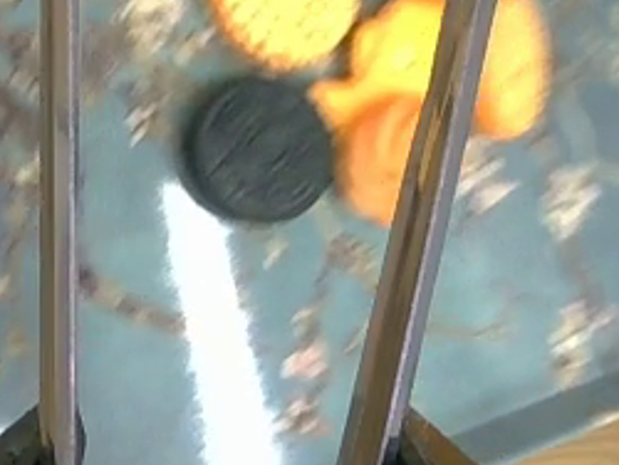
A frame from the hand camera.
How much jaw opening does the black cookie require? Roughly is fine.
5 centimeters
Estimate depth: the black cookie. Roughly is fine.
29 centimeters
